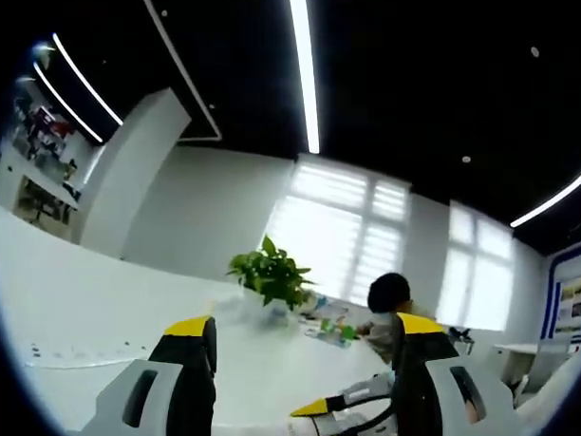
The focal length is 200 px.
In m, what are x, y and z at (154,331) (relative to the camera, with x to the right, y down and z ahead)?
(-0.302, 0.239, 0.312)

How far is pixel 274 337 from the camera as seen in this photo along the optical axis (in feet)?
2.07

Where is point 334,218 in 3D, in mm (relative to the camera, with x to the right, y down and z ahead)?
(556, -1, 2500)

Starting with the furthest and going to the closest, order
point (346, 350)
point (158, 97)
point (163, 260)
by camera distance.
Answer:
point (163, 260)
point (158, 97)
point (346, 350)

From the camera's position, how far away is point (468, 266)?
191.3cm

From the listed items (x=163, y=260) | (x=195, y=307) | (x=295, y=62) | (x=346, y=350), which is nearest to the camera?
(x=195, y=307)

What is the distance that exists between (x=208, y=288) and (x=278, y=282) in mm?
542

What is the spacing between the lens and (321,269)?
2279mm

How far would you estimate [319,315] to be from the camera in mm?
1311

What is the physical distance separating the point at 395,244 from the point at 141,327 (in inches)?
101.09

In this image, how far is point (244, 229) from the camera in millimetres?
2533

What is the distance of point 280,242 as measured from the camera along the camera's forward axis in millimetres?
2457

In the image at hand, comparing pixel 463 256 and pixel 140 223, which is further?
pixel 140 223

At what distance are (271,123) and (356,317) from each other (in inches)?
108.20

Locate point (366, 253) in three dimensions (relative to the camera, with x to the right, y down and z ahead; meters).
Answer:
(0.923, 0.422, 2.288)

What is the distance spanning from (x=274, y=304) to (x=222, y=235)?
1.90m

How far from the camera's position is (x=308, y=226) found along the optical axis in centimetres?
249.7

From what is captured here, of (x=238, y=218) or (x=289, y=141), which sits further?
(x=289, y=141)

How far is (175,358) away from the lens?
0.216 feet

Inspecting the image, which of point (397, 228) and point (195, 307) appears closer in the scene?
point (195, 307)

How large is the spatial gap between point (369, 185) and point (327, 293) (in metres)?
1.55

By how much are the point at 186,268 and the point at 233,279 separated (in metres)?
0.71

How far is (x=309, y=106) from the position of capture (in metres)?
1.79
